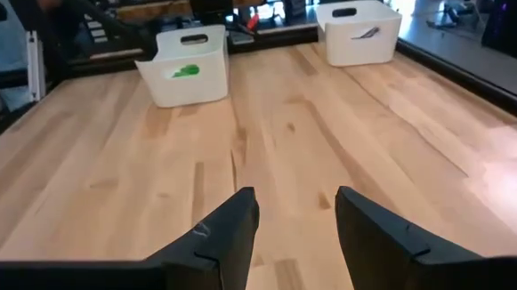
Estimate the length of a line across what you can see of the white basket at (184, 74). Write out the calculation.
Real size ≈ 13.3 cm
Opposite edges: (141, 72), (227, 61)
Size in pixels = √((227 - 141)² + (72 - 61)²) = 87 px
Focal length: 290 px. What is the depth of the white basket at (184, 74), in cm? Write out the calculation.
Distance = focal length × real size / size in pixels = 290 × 13.3 / 87 = 44.3 cm
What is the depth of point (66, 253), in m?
0.257
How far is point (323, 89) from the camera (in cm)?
48.1
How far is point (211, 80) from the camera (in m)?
0.461
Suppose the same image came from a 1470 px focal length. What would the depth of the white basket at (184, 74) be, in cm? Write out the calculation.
Distance = focal length × real size / size in pixels = 1470 × 13.3 / 87 = 224.7 cm
